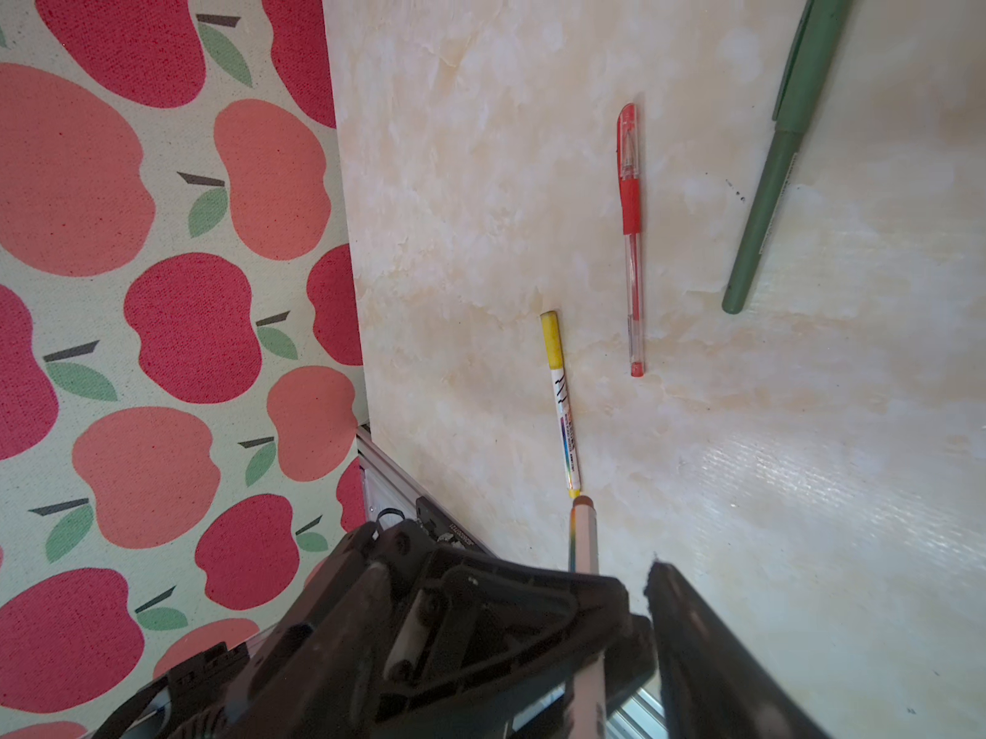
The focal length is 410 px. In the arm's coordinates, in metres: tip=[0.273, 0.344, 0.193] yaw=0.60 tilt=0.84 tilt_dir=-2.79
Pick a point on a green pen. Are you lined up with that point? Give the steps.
Green pen: pixel (793, 98)
Spot straight below the gripper: (779, 393)
Error right in the picture ≈ -0.012 m, after correcting for the viewing angle (in raw pixels, the point is right of the landing spot)
Error up in the picture ≈ 0.127 m
Picture right, in the arm's axes = (cos(yaw), sin(yaw)) = (cos(0.60), sin(0.60)) = (0.825, 0.565)
Picture up, in the arm's axes = (-sin(yaw), cos(yaw)) = (-0.565, 0.825)
Move = error right × picture right + error up × picture up = -0.012 × (0.825, 0.565) + 0.127 × (-0.565, 0.825) = (-0.082, 0.098) m
Target = tip + move = (0.273, 0.344) + (-0.082, 0.098) = (0.191, 0.442) m
Distance to move = √((-0.082)² + 0.098²) = 0.128 m
Lined up (within 0.02 m)? 0.128 ≥ 0.02, so no
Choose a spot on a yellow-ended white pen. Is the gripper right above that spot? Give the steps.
Yellow-ended white pen: pixel (546, 316)
Spot straight below the gripper: (779, 393)
Error right in the picture ≈ -0.157 m
Error up in the picture ≈ 0.017 m
Picture right, in the arm's axes = (cos(yaw), sin(yaw)) = (cos(0.60), sin(0.60)) = (0.825, 0.565)
Picture up, in the arm's axes = (-sin(yaw), cos(yaw)) = (-0.565, 0.825)
Move = error right × picture right + error up × picture up = -0.157 × (0.825, 0.565) + 0.017 × (-0.565, 0.825) = (-0.139, -0.075) m
Target = tip + move = (0.273, 0.344) + (-0.139, -0.075) = (0.134, 0.269) m
Distance to move = √((-0.139)² + (-0.075)²) = 0.158 m
Lined up (within 0.02 m)? 0.158 ≥ 0.02, so no
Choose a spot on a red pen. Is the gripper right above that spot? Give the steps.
Red pen: pixel (629, 140)
Spot straight below the gripper: (779, 393)
Error right in the picture ≈ -0.095 m
Error up in the picture ≈ 0.123 m
Picture right, in the arm's axes = (cos(yaw), sin(yaw)) = (cos(0.60), sin(0.60)) = (0.825, 0.565)
Picture up, in the arm's axes = (-sin(yaw), cos(yaw)) = (-0.565, 0.825)
Move = error right × picture right + error up × picture up = -0.095 × (0.825, 0.565) + 0.123 × (-0.565, 0.825) = (-0.148, 0.048) m
Target = tip + move = (0.273, 0.344) + (-0.148, 0.048) = (0.125, 0.392) m
Distance to move = √((-0.148)² + 0.048²) = 0.156 m
Lined up (within 0.02 m)? 0.156 ≥ 0.02, so no
